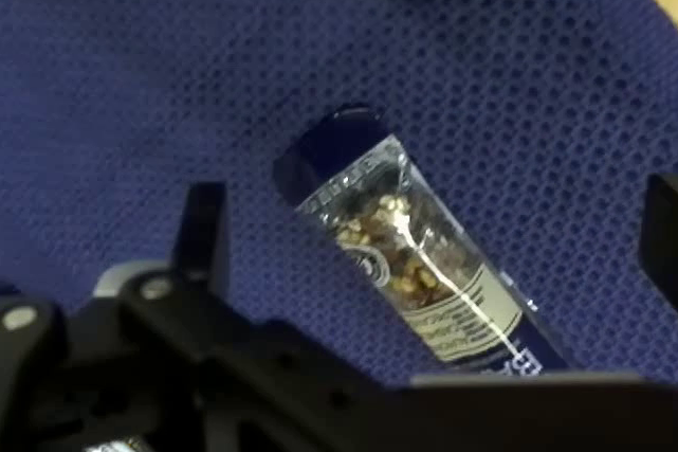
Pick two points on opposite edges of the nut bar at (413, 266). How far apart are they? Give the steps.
Actual size: about 3.5 cm
Edges: (381, 294), (462, 227)
Apparent size = sqrt((462 - 381)^2 + (294 - 227)^2) = 105 px
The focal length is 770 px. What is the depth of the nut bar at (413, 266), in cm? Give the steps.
Depth = focal length * actual size / apparent size = 770 * 3.5 / 105 = 25.7 cm
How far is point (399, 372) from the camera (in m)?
0.293
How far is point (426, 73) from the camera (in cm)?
22.6
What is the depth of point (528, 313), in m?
0.257
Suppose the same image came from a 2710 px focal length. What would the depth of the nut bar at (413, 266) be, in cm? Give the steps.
Depth = focal length * actual size / apparent size = 2710 * 3.5 / 105 = 90.3 cm
